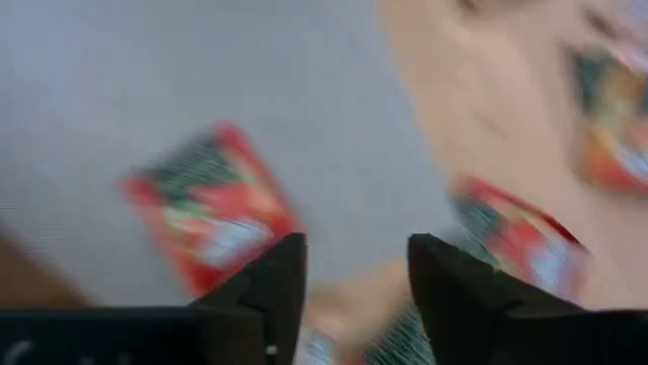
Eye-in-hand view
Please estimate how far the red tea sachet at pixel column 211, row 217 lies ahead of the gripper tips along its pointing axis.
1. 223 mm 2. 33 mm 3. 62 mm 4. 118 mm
3. 62 mm
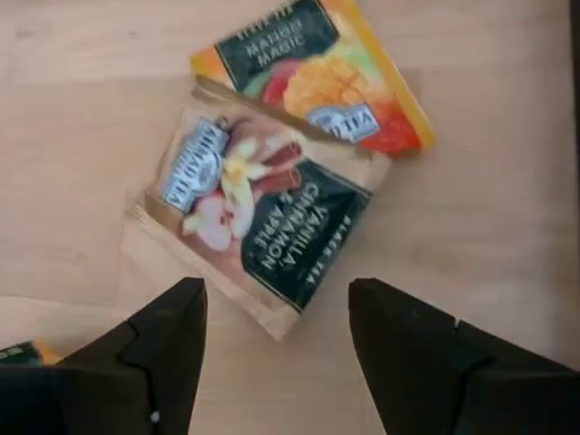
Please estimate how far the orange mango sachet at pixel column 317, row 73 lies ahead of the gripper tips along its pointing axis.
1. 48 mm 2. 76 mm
1. 48 mm
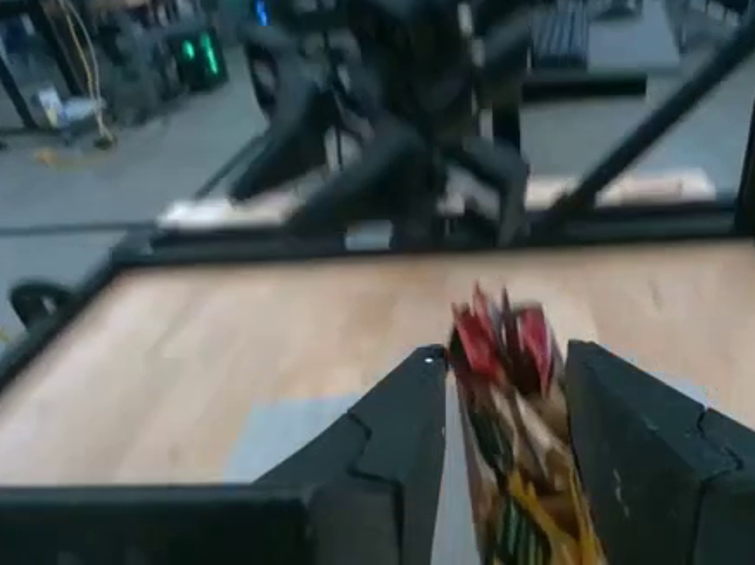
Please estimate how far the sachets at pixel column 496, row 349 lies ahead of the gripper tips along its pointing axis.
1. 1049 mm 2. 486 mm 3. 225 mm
3. 225 mm
